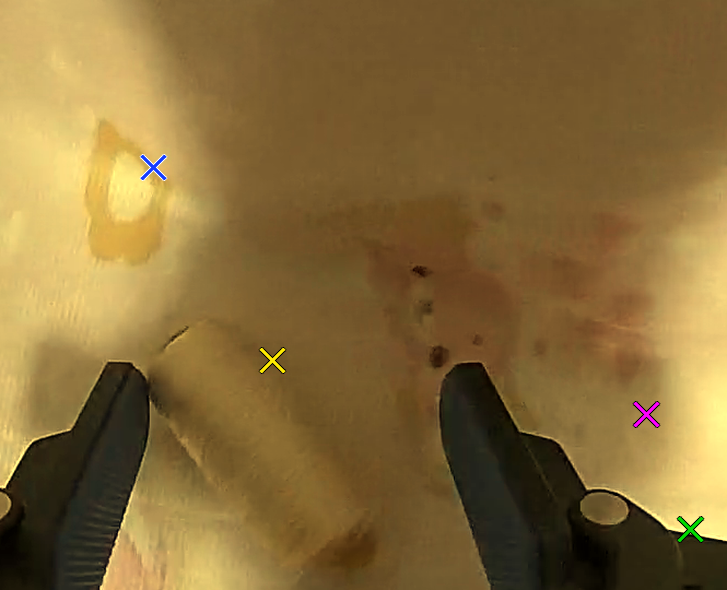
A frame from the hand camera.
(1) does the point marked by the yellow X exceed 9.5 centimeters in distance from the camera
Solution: Yes
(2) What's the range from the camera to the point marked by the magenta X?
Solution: I'd estimate 13.6 centimeters.
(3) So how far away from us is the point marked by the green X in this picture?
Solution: I'd say 13.1 centimeters.
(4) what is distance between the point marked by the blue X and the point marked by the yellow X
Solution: Somewhere around 4.9 centimeters.
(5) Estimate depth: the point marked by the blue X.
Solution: Close to 13.8 centimeters.
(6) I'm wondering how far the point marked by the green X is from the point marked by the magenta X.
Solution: ~2.9 centimeters
